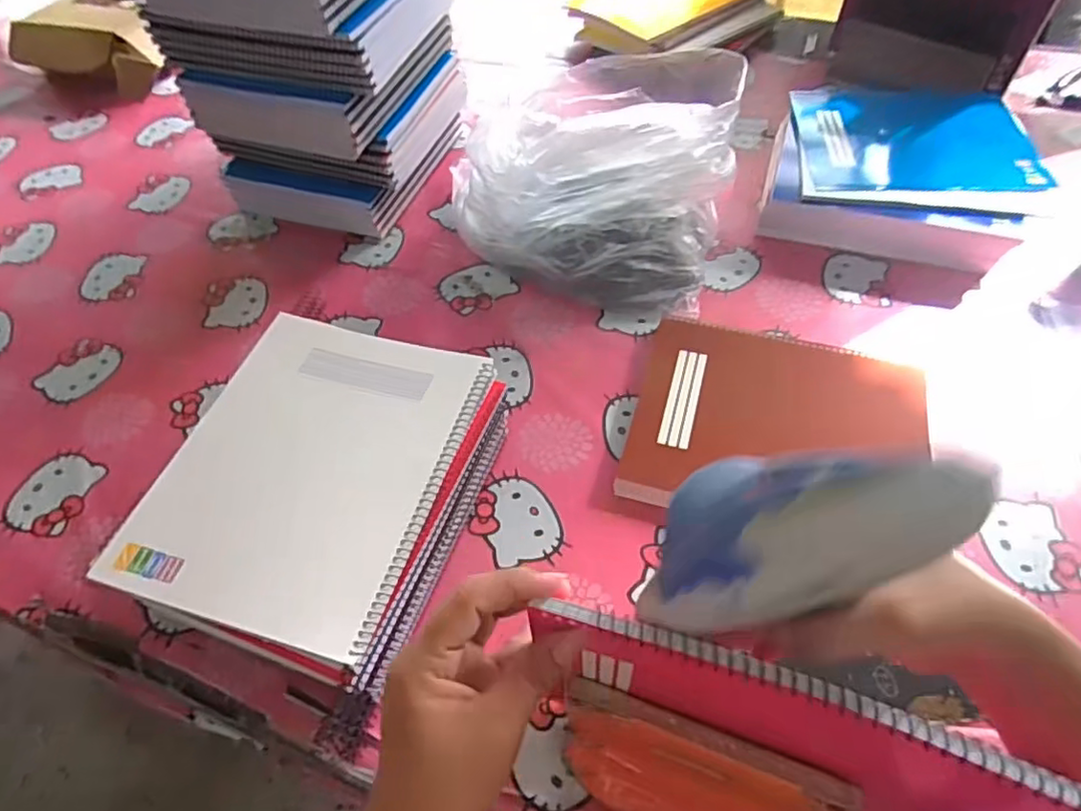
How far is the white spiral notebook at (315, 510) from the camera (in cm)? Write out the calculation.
Endpoints: (352, 330), (215, 624)
True size ≈ 24.2 cm
Size in pixels = √((352 - 215)² + (624 - 330)²) = 324 px
Focal length ≈ 630 px
Distance = focal length × true size / size in pixels = 630 × 24.2 / 324 = 47.1 cm
